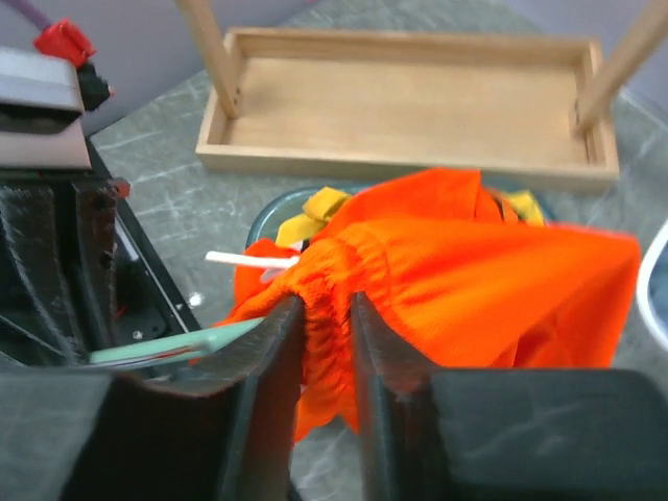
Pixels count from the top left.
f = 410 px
<question>how far is the gathered cloth at (328,314) away from the gripper tips
Answer in centimetres.</question>
<answer>roughly 0.6 cm</answer>
